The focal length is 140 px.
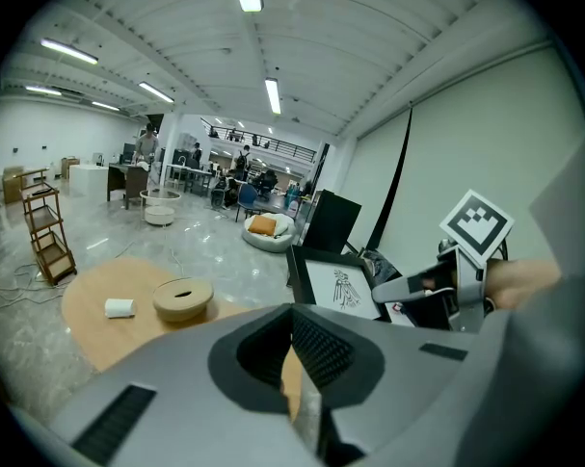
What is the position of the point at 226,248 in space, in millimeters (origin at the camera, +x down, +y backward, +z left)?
(207, -1822, 871)

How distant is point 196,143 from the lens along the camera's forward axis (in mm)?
4427

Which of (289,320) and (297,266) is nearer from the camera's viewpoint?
(289,320)

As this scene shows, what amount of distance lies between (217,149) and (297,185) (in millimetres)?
3429

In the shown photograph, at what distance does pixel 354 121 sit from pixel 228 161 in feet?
14.345

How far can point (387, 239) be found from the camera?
1.500m

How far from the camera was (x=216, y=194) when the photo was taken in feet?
10.892

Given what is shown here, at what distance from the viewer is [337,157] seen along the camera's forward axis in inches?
136.68

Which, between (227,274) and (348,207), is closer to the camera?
(348,207)

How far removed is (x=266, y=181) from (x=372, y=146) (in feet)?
12.467

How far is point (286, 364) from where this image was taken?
390mm

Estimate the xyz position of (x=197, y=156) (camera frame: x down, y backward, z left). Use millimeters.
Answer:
(-2918, -4465, 3566)

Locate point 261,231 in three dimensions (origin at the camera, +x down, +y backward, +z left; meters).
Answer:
(-0.029, -2.194, 0.473)

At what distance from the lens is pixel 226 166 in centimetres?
483.5

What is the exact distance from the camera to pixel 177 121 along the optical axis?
3.557 meters

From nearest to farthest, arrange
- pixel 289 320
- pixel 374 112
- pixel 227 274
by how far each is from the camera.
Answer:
1. pixel 289 320
2. pixel 227 274
3. pixel 374 112

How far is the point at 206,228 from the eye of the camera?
2.160 m

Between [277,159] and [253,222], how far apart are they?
12.574 ft

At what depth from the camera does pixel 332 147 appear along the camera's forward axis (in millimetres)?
4239

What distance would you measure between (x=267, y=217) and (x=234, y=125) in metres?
4.558

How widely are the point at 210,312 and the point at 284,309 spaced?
0.557m

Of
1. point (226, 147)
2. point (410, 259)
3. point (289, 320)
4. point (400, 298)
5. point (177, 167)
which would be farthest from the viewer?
point (226, 147)
